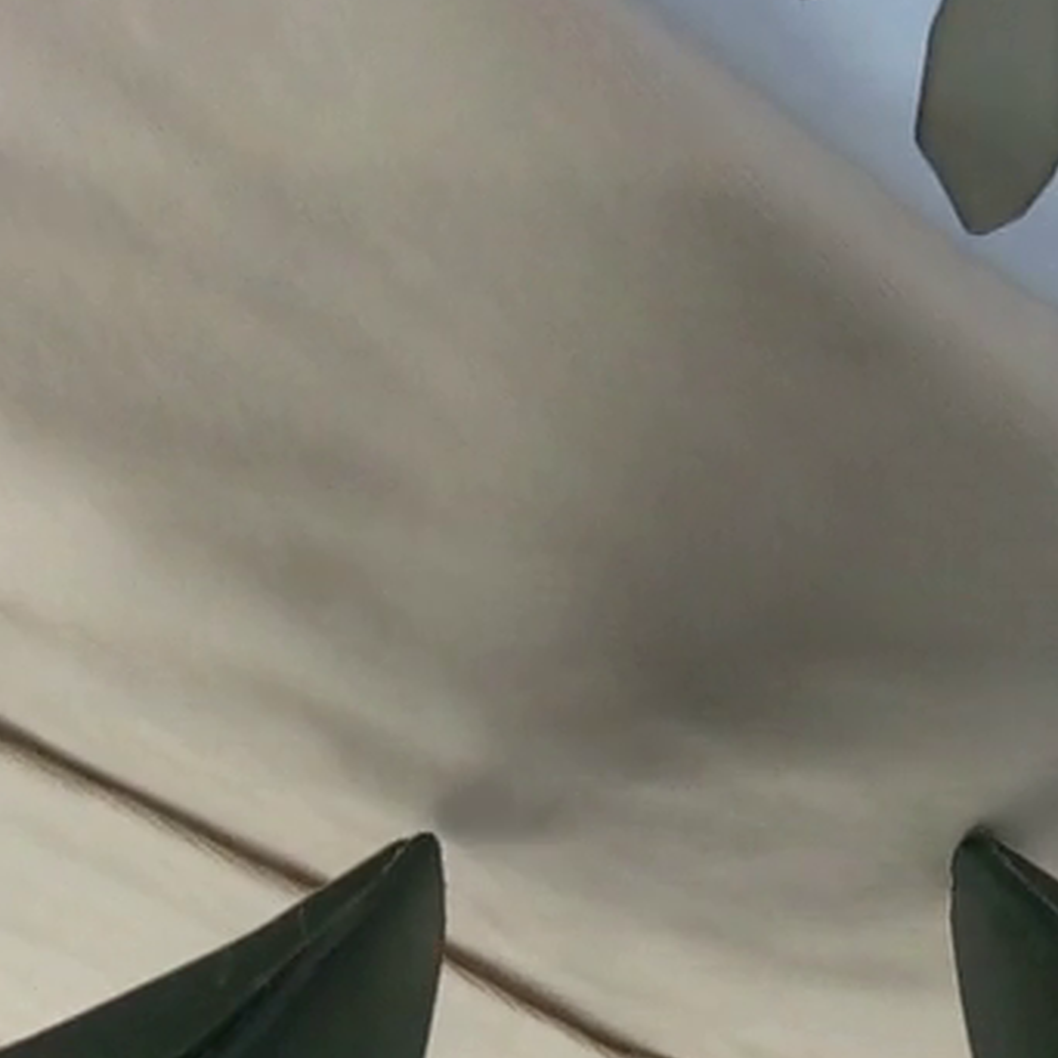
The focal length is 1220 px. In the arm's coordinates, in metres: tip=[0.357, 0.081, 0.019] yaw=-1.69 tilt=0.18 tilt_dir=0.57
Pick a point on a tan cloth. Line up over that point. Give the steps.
Tan cloth: at (332, 385)
Going straight down, the gripper lands at: (702, 805)
Error right in the picture: about -0.035 m
Error up in the picture: about 0.058 m
Picture right, in the arm's axes = (cos(yaw), sin(yaw)) = (cos(-1.69), sin(-1.69)) = (-0.119, -0.993)
Picture up, in the arm's axes = (-sin(yaw), cos(yaw)) = (0.993, -0.119)
Move = error right * picture right + error up * picture up = -0.035 * (-0.119, -0.993) + 0.058 * (0.993, -0.119) = (0.062, 0.028) m
Goal = tip + move = (0.357, 0.081) + (0.062, 0.028) = (0.419, 0.109) m
Length of the move = sqrt(0.062^2 + 0.028^2) = 0.068 m
Lined up already (within 0.02 m)? 0.068 >= 0.02, so no
